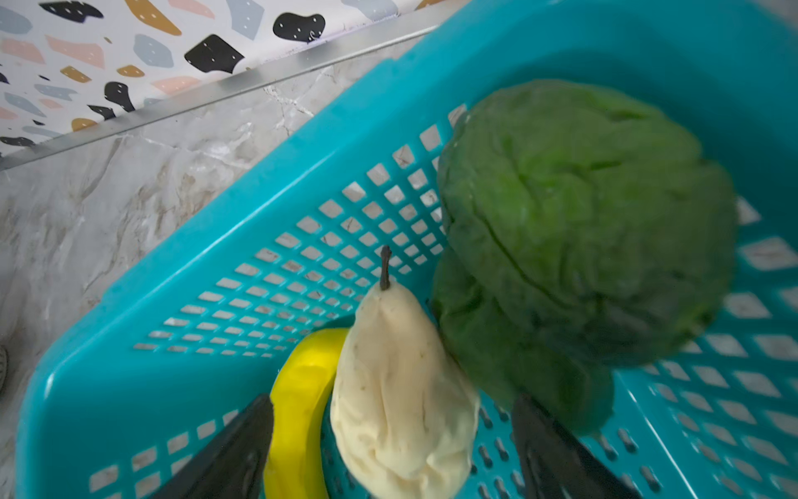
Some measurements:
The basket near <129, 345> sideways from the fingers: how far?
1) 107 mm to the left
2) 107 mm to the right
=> 1
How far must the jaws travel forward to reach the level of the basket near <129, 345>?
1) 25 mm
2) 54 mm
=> 1
